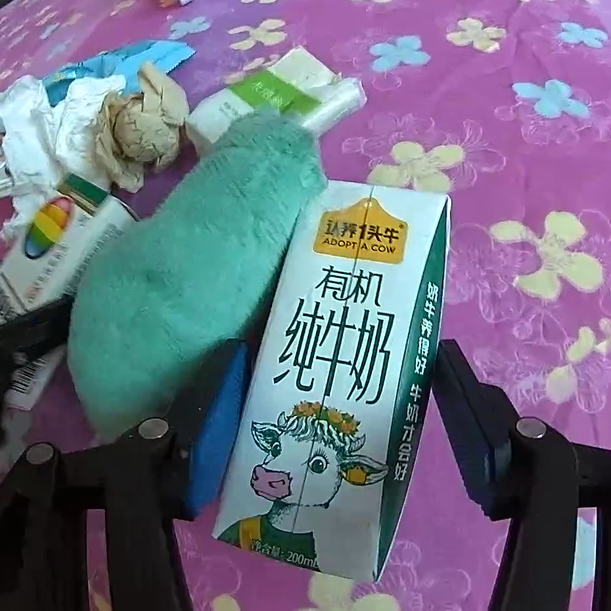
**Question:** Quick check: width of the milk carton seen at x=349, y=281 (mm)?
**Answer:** Something like 46 mm.

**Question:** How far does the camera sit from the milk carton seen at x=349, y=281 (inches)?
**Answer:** 4.3 in.

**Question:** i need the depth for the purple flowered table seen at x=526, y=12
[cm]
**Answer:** Estimated at 23.9 cm.

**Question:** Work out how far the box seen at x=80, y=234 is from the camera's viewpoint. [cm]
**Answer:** 14.5 cm or so.

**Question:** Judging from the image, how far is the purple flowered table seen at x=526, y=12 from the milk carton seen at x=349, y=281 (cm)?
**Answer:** Roughly 26.4 cm in a straight line.

